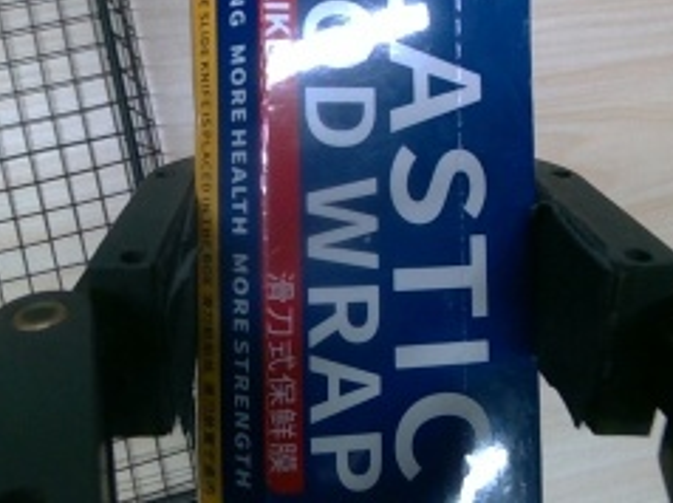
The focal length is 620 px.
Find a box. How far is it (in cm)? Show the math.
Position in the image: (369, 382)
Endpoints: (200, 164), (530, 159)
Span in the image = √((530 − 200)² + (164 − 159)²) = 330 px
Physical span ≈ 4.6 cm
Distance from the camera = focal length × physical span / span in the image = 620 × 4.6 / 330 = 8.6 cm
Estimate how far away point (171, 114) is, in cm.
27.1
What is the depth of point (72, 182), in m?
0.268
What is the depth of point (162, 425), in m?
0.073
